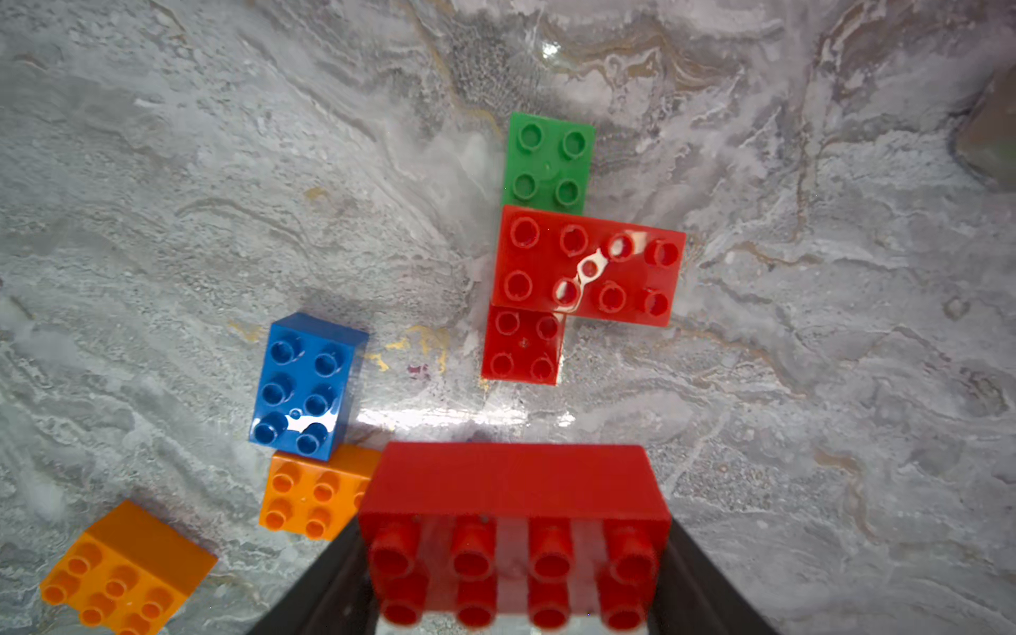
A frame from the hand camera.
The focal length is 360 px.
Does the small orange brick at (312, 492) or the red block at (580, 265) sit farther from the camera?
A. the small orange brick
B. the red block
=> A.
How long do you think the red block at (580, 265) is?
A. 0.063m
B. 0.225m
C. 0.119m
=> A.
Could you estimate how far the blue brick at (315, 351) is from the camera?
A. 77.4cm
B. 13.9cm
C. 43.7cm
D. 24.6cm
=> B.
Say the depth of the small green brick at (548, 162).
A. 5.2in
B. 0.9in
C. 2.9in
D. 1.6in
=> A.
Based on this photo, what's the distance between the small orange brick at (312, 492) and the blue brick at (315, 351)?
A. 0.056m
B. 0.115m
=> A.
